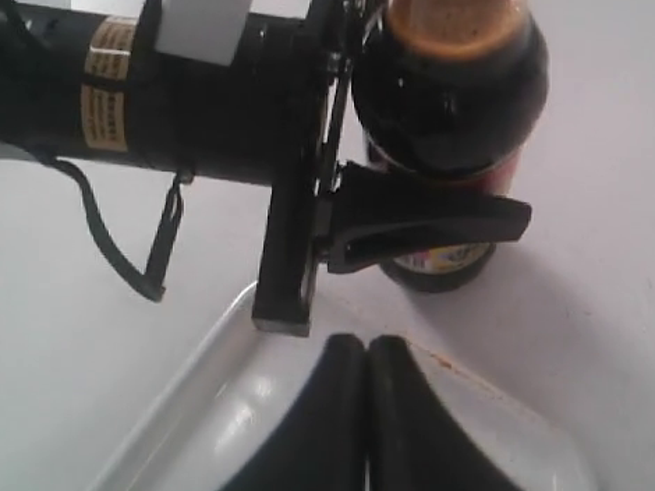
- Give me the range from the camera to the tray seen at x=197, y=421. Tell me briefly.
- The tray seen at x=197, y=421 sits about 342 mm away.
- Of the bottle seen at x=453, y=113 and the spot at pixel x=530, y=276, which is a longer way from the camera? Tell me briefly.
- The spot at pixel x=530, y=276 lies farther out.
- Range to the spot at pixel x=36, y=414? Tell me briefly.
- It's about 368 mm away.
